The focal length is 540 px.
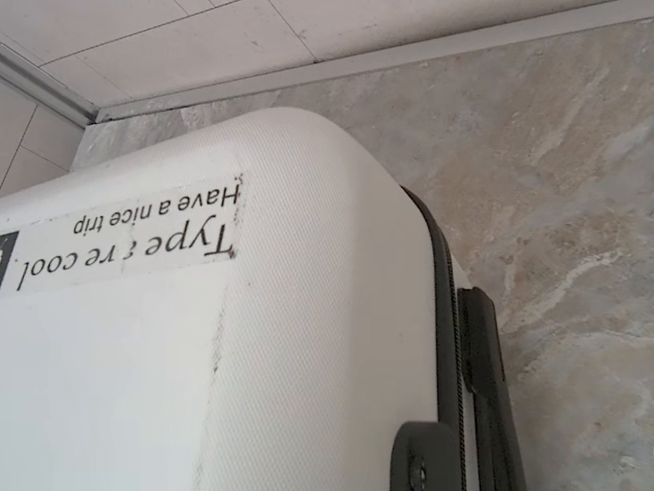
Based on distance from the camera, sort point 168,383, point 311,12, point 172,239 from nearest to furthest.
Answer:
point 168,383 < point 172,239 < point 311,12

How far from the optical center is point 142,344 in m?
0.186

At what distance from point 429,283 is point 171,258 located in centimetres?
9.5

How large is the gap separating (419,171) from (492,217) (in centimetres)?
7.4

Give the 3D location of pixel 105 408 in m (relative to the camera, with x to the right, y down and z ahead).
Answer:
(-0.072, 0.050, 0.184)

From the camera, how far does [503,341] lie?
330mm

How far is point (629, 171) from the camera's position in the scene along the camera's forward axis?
1.052ft

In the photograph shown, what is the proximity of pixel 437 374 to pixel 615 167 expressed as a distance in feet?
0.703

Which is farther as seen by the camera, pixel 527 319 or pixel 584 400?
pixel 527 319

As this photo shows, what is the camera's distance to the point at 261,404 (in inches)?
6.13

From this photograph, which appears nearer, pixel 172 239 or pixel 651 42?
pixel 172 239

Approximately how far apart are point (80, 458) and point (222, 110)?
45.9cm

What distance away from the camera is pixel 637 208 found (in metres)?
0.311

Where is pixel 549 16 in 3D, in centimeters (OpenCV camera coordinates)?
(17.1, -16.3, 39.8)

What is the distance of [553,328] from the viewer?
1.034ft

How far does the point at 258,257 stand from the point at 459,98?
0.293 metres

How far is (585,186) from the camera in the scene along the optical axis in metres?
0.333

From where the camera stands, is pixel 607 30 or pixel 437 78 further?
pixel 437 78

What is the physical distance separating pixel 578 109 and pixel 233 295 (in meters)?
0.289

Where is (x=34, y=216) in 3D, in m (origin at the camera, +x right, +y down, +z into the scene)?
(-0.127, -0.012, 0.249)

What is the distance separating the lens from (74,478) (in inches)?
7.09

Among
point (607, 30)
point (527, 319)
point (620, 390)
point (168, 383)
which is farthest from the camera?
point (607, 30)

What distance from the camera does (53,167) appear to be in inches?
30.99
